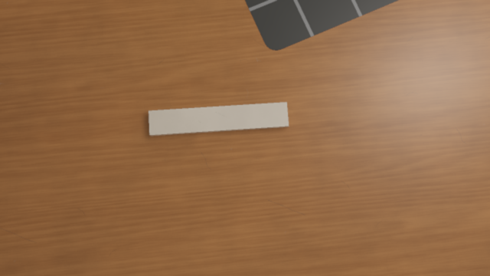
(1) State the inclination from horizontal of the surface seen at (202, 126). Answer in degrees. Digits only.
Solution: 0
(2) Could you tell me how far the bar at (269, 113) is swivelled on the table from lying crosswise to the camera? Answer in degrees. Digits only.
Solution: 4
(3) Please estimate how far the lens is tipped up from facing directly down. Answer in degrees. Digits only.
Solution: 8
